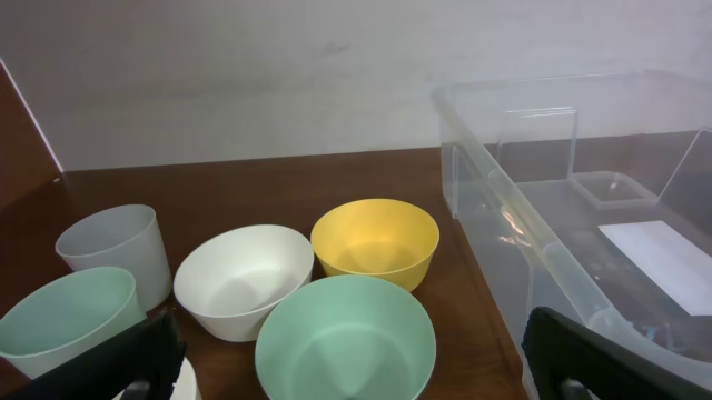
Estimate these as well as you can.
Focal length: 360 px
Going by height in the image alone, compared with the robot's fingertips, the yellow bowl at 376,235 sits higher.
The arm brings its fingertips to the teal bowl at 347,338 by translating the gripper 0.007 m left, 0.154 m down and 0.140 m forward.
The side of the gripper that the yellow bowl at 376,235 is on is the right.
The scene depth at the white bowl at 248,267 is 0.365 m.
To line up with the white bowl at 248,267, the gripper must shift left.
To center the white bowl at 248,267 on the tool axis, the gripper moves 0.110 m left and 0.149 m down.
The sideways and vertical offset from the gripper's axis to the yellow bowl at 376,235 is 0.021 m right and 0.137 m down.
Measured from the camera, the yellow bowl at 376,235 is 0.398 m away.
